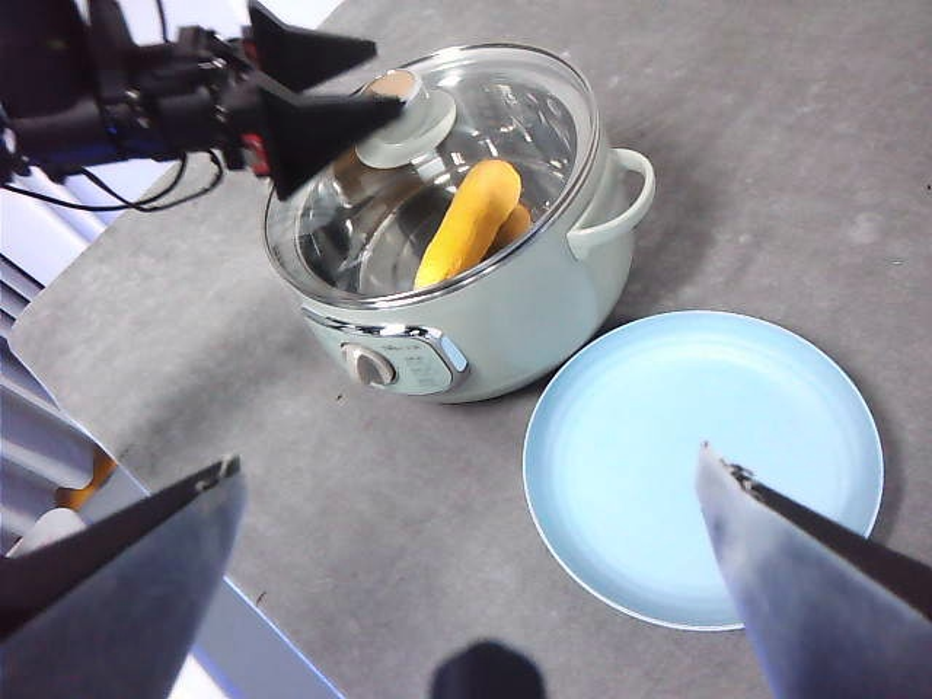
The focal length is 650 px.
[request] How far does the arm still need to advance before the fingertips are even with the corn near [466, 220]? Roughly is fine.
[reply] Close to 0.36 m.
